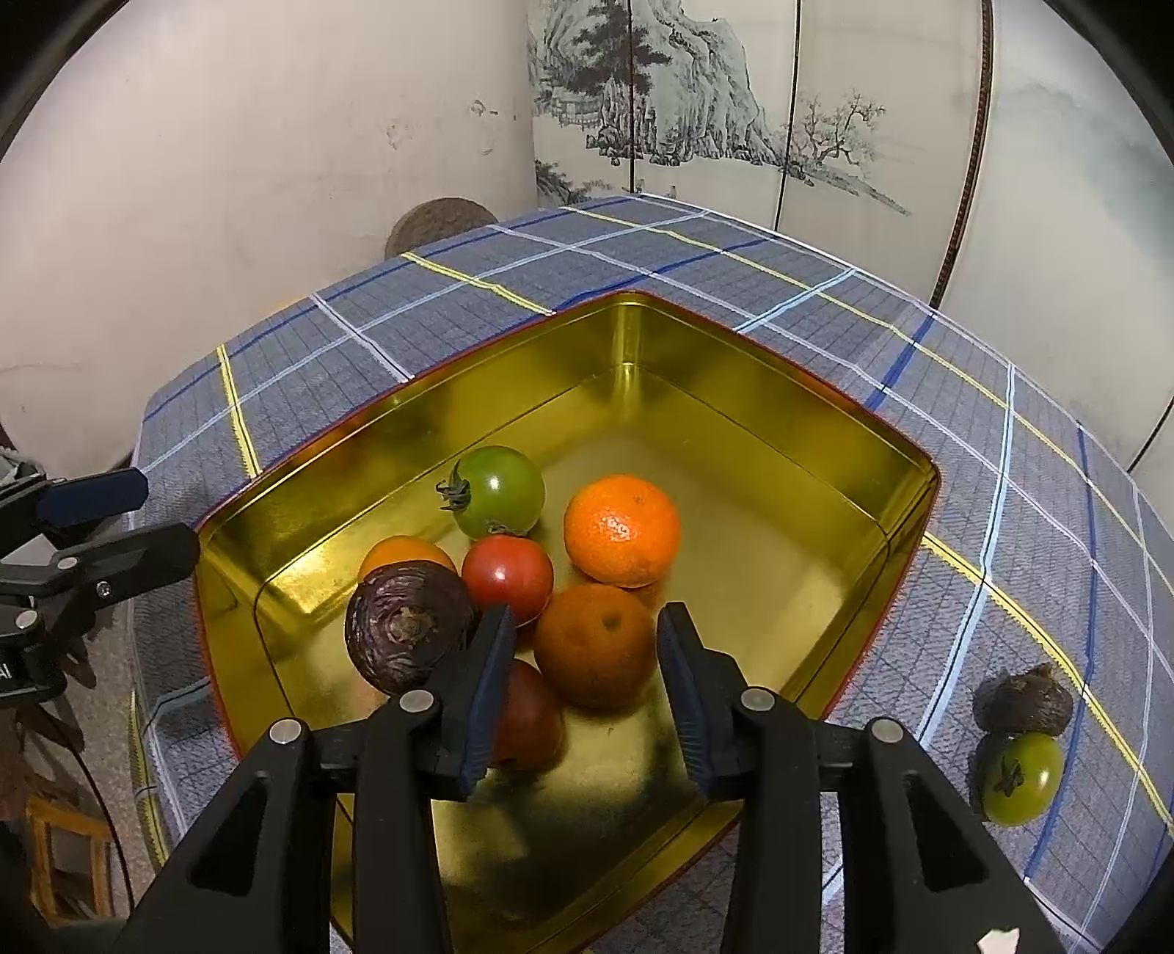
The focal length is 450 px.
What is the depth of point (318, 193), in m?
1.006
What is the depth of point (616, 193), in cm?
119.2
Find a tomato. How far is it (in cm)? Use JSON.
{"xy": [495, 492], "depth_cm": 15.3}
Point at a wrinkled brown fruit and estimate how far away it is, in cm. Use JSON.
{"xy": [409, 614], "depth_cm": 10.8}
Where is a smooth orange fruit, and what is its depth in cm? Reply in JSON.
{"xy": [621, 525], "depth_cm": 14.4}
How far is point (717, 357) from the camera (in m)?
0.199
